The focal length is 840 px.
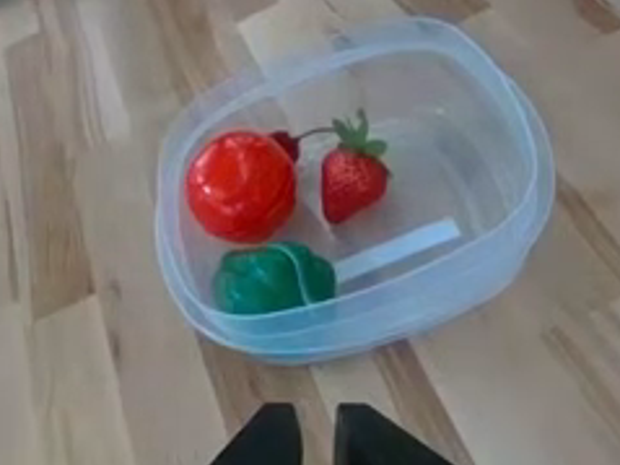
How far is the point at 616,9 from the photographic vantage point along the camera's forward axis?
458 mm

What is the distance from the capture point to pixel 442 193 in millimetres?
406

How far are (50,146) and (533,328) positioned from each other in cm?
32.8

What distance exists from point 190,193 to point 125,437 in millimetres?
124

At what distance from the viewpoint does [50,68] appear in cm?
59.2

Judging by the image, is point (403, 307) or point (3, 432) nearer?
point (403, 307)

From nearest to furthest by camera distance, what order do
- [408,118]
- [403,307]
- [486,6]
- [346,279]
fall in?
[403,307] → [346,279] → [408,118] → [486,6]

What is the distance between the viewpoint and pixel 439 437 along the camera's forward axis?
12.82 inches

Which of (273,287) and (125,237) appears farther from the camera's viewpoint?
(125,237)

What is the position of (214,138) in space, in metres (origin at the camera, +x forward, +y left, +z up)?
(0.432, 0.050, 0.047)

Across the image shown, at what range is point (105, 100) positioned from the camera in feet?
1.78

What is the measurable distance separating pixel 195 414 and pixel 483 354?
126 mm

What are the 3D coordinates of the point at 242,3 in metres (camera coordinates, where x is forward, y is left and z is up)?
(0.569, 0.046, 0.150)

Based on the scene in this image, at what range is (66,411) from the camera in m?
0.39

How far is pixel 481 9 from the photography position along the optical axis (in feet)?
1.61

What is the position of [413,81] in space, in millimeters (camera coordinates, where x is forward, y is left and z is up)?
(454, -53, 78)

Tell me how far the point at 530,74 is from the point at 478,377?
18.0 cm

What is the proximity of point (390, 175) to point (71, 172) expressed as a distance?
202mm

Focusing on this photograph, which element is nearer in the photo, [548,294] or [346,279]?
[548,294]

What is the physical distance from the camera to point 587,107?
0.42 metres

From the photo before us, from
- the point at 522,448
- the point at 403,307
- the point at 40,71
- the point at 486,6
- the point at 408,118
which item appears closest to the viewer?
the point at 522,448

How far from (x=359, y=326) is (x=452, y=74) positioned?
0.16 meters

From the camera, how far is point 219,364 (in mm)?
380
